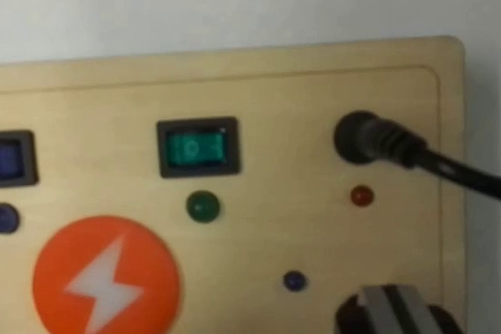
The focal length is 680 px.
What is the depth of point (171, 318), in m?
0.193
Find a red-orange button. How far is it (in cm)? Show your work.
Pixel: (108, 271)
Opposite edges: (33, 287), (180, 287)
Apparent span = 180 - 33 = 147 px
True span ≈ 4.2 cm
Depth = focal length × true span / apparent span = 680 × 4.2 / 147 = 19.4 cm
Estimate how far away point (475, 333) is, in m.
0.211
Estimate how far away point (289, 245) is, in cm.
18.7
